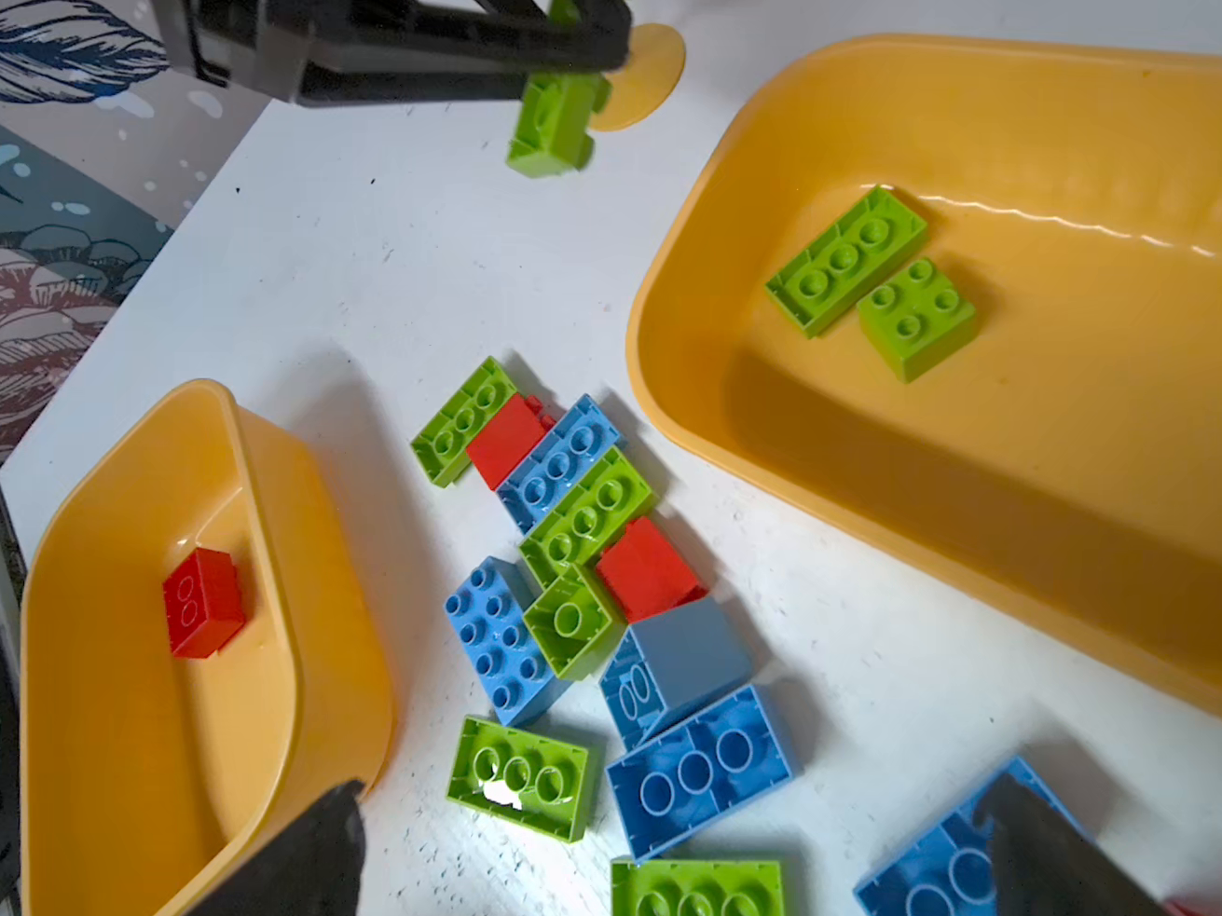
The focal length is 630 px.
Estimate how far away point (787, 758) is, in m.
0.208
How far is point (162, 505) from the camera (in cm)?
38.4
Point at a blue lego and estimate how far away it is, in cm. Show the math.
Pixel: (485, 609)
Opposite edges: (472, 571), (542, 712)
Apparent span = √((542 − 472)² + (712 − 571)²) = 157 px
Physical span ≈ 6.6 cm
Distance from the camera = focal length × physical span / apparent span = 630 × 6.6 / 157 = 26.5 cm
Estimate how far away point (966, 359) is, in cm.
24.6
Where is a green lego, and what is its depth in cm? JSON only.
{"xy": [858, 252], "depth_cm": 26.7}
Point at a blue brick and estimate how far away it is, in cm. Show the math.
Pixel: (714, 760)
Opposite edges: (620, 816), (775, 728)
Apparent span = √((775 − 620)² + (816 − 728)²) = 178 px
Physical span ≈ 6.3 cm
Distance from the camera = focal length × physical span / apparent span = 630 × 6.3 / 178 = 22.3 cm
